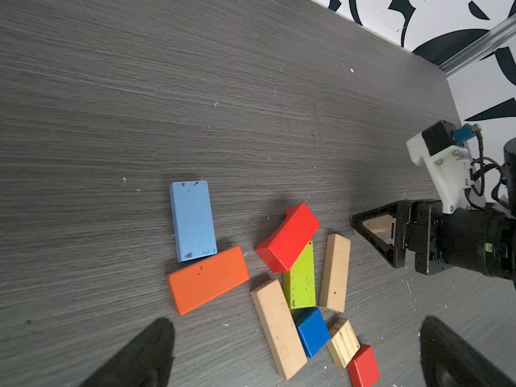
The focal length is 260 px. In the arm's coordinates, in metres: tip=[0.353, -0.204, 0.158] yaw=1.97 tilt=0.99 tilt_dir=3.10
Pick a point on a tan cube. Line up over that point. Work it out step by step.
Tan cube: pixel (343, 342)
Going straight down, the gripper lands at: (192, 317)
Gap right in the image: about 0.149 m
Gap up in the image: about -0.027 m
Image right, in the arm's axes = (cos(yaw), sin(yaw)) = (cos(1.97), sin(1.97)) = (-0.389, 0.921)
Image up, in the arm's axes = (-sin(yaw), cos(yaw)) = (-0.921, -0.389)
Move = gap right * image right + gap up * image up = 0.149 * (-0.389, 0.921) + (-0.027) * (-0.921, -0.389) = (-0.033, 0.148) m
Goal = tip + move = (0.353, -0.204) + (-0.033, 0.148) = (0.320, -0.056) m
Distance to move = sqrt((-0.033)^2 + 0.148^2) = 0.152 m
Lined up before moving (within 0.02 m)? 0.152 >= 0.02, so no
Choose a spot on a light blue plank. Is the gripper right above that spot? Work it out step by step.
Light blue plank: pixel (193, 220)
Going straight down, the gripper lands at: (192, 317)
Gap right in the image: about -0.012 m
Gap up in the image: about 0.068 m
Image right, in the arm's axes = (cos(yaw), sin(yaw)) = (cos(1.97), sin(1.97)) = (-0.389, 0.921)
Image up, in the arm's axes = (-sin(yaw), cos(yaw)) = (-0.921, -0.389)
Move = gap right * image right + gap up * image up = -0.012 * (-0.389, 0.921) + 0.068 * (-0.921, -0.389) = (-0.058, -0.038) m
Goal = tip + move = (0.353, -0.204) + (-0.058, -0.038) = (0.295, -0.242) m
Distance to move = sqrt((-0.058)^2 + (-0.038)^2) = 0.069 m
Lined up (within 0.02 m)? 0.069 >= 0.02, so no
